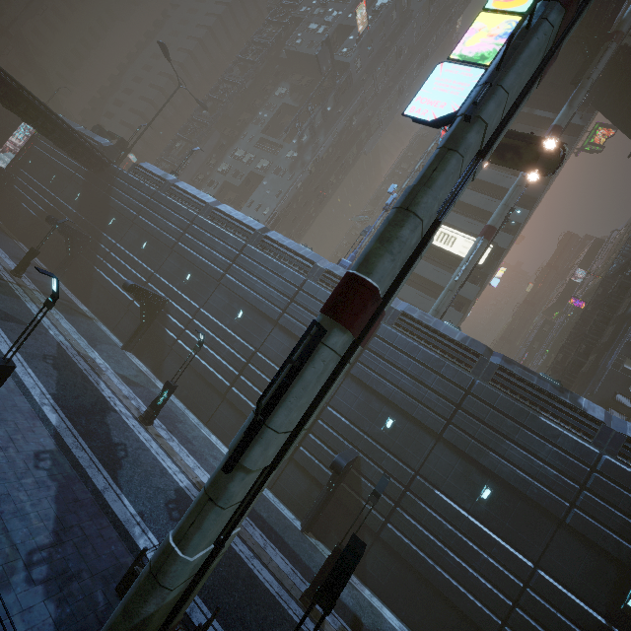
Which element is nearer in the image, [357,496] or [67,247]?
[357,496]

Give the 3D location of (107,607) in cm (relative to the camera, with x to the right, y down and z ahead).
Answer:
(-529, 745, 804)

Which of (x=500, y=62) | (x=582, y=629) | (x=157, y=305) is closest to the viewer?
(x=500, y=62)

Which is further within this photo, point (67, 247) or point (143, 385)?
point (67, 247)

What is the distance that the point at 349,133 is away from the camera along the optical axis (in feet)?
164

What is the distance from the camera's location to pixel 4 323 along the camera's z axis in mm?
16906

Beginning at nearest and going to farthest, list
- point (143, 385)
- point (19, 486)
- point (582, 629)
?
point (19, 486)
point (582, 629)
point (143, 385)

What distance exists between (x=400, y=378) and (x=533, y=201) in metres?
25.6

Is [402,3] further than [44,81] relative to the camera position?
No

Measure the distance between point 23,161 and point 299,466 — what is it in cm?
4737

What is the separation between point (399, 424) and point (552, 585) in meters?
8.91

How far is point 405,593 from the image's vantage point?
1537 centimetres

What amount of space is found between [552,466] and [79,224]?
41087 mm

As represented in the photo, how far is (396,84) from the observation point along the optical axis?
51.0m

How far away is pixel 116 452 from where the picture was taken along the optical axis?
13398mm

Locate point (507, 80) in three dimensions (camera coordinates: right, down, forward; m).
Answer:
(4.31, -5.29, 7.09)

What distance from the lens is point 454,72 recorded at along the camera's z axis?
8.44 metres

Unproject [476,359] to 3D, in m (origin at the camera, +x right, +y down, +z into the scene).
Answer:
(9.02, 2.46, 17.66)

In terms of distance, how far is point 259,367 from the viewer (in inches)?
819

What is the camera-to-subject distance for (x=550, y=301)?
167 feet

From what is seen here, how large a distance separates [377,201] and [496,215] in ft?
158

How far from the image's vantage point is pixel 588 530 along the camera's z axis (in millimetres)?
13977

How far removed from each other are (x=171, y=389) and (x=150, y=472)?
4.29 meters
